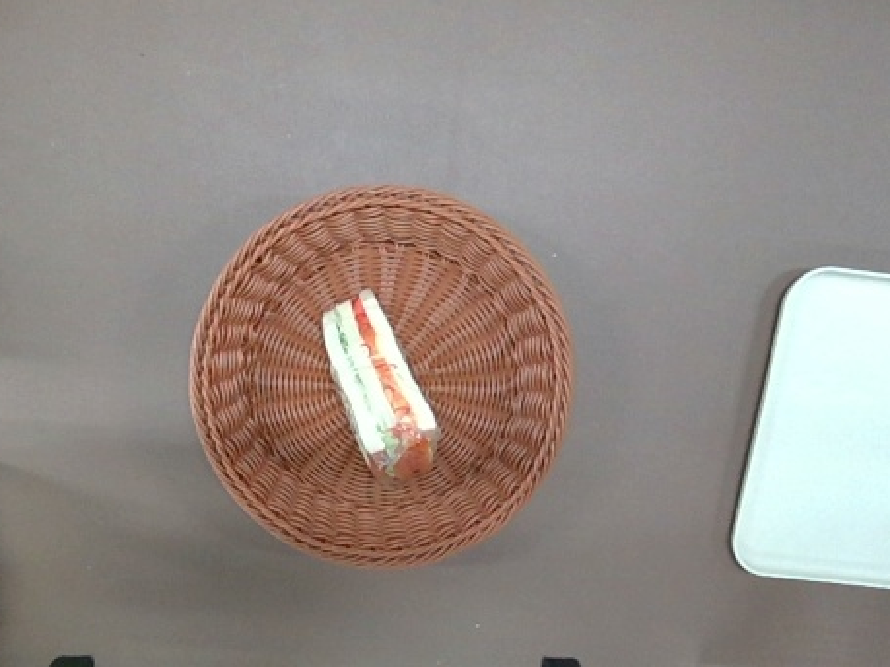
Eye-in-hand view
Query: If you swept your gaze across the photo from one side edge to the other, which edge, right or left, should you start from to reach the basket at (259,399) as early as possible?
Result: left
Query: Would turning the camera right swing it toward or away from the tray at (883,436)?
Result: toward
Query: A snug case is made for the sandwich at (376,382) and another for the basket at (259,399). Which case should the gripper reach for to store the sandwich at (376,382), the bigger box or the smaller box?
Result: the smaller box
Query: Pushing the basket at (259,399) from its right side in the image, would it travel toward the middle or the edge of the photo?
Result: the edge
